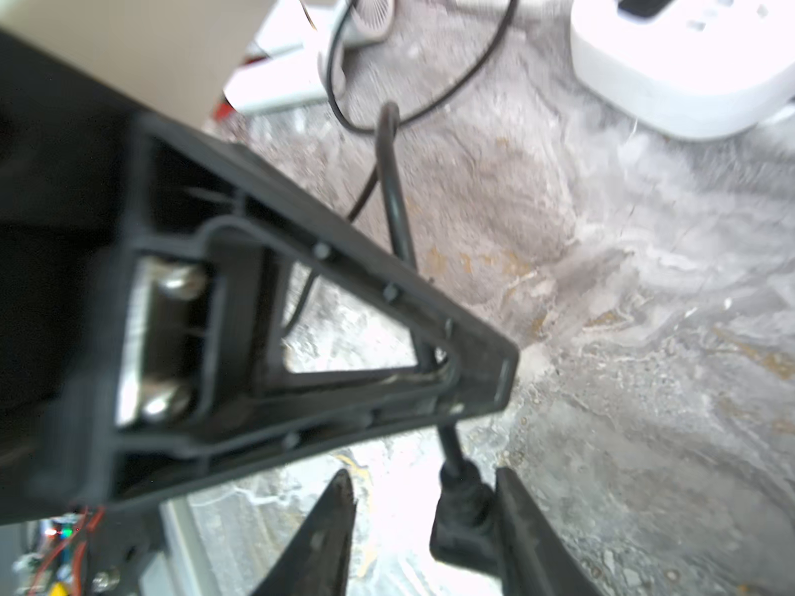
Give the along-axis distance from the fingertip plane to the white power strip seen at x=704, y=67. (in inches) 3.4 inches.
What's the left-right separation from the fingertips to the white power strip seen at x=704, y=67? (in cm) 10.4 centimetres to the right.
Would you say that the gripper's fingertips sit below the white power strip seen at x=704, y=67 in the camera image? Yes.
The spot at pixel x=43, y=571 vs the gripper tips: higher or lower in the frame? Lower.
